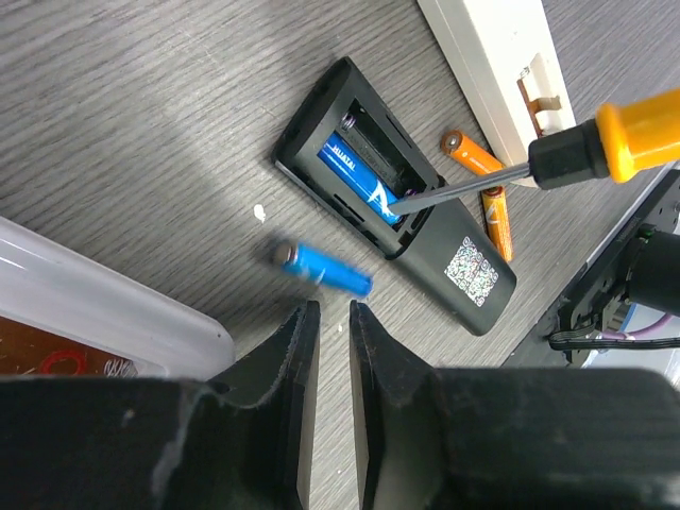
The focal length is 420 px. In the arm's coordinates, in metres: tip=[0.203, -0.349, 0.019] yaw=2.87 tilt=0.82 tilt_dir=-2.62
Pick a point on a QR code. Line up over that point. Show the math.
QR code: pixel (471, 271)
Where the gripper would land: (317, 300)
Offset right in the picture ≈ 0.073 m
Offset up in the picture ≈ 0.000 m
Picture right, in the arm's axes = (cos(yaw), sin(yaw)) = (cos(2.87), sin(2.87)) = (-0.963, 0.268)
Picture up, in the arm's axes = (-sin(yaw), cos(yaw)) = (-0.268, -0.963)
Move = offset right · picture right + offset up · picture up = 0.073 · (-0.963, 0.268) + 0.000 · (-0.268, -0.963) = (-0.070, 0.020) m
Goal = tip + move = (0.203, -0.349) + (-0.070, 0.020) = (0.133, -0.329) m
Distance to move = √((-0.070)² + 0.020²) = 0.073 m
Already lined up (within 0.02 m)? 0.073 ≥ 0.02, so no
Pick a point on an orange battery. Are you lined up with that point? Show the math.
Orange battery: pixel (457, 143)
Where the gripper would land: (317, 300)
Offset right in the picture ≈ 0.062 m
Offset up in the picture ≈ 0.055 m
Picture right, in the arm's axes = (cos(yaw), sin(yaw)) = (cos(2.87), sin(2.87)) = (-0.963, 0.268)
Picture up, in the arm's axes = (-sin(yaw), cos(yaw)) = (-0.268, -0.963)
Move = offset right · picture right + offset up · picture up = 0.062 · (-0.963, 0.268) + 0.055 · (-0.268, -0.963) = (-0.074, -0.036) m
Goal = tip + move = (0.203, -0.349) + (-0.074, -0.036) = (0.129, -0.385) m
Distance to move = √((-0.074)² + (-0.036)²) = 0.082 m
Lined up (within 0.02 m)? 0.082 ≥ 0.02, so no
